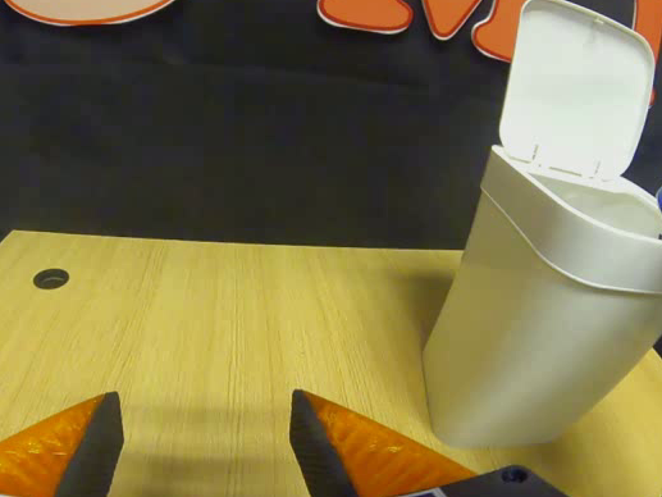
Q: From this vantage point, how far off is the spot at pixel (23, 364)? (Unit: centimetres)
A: roughly 35.7cm
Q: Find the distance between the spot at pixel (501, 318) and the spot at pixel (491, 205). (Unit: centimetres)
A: roughly 11.5cm
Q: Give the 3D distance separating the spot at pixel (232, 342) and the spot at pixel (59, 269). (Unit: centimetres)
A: roughly 29.7cm
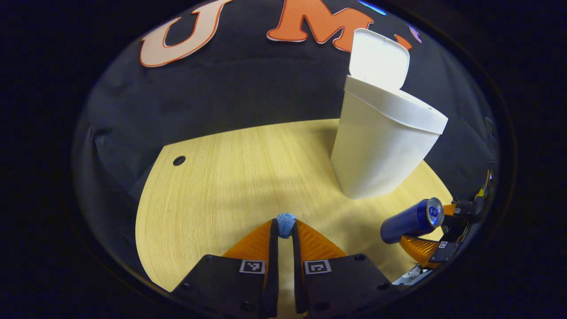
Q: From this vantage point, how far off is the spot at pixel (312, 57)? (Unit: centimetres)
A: roughly 23.7cm
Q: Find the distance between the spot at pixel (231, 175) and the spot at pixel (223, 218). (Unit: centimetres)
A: roughly 10.7cm
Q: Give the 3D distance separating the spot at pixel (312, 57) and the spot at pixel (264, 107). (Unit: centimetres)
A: roughly 19.4cm
